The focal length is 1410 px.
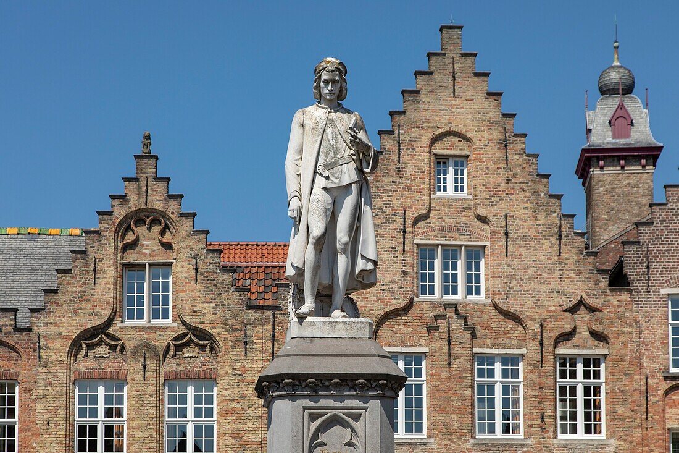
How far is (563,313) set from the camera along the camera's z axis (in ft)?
110

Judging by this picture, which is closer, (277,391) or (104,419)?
(277,391)

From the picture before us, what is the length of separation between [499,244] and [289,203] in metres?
20.5

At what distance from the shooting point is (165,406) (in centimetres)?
3297

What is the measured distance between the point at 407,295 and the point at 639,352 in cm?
564

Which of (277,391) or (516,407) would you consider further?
(516,407)

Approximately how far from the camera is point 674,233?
3372 cm

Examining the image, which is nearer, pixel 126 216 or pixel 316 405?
pixel 316 405

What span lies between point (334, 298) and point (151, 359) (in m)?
20.0

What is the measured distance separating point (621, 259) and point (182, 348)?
1097 centimetres

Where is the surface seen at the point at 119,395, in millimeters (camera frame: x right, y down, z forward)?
(-5129, 3927, 32969)

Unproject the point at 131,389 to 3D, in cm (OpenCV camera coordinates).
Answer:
(-484, 379, 3288)

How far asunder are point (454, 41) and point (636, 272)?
7.03 m

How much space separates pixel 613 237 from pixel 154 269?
12.5 m

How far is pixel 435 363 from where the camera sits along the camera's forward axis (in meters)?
32.9

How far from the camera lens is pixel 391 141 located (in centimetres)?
3375

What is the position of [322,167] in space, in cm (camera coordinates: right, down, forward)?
(-16, -57, 1360)

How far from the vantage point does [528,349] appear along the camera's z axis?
1309 inches

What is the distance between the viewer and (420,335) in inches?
1305

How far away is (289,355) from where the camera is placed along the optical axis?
1309 centimetres

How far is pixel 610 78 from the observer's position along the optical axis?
5266 centimetres
